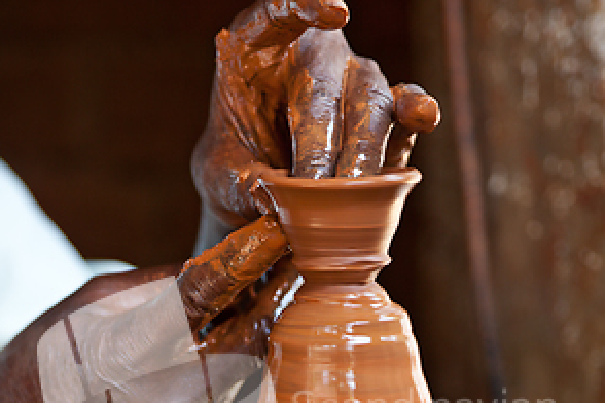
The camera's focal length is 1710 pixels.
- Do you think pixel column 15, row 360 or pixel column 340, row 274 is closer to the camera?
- Pixel column 340, row 274, I think.
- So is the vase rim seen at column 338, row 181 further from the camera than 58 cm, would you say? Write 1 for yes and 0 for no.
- 1
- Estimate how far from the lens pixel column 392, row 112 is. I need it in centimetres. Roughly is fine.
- About 99 cm from the camera.
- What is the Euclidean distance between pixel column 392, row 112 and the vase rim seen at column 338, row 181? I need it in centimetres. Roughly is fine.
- It's about 9 cm.
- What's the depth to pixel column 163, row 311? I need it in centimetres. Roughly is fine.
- Roughly 101 cm.
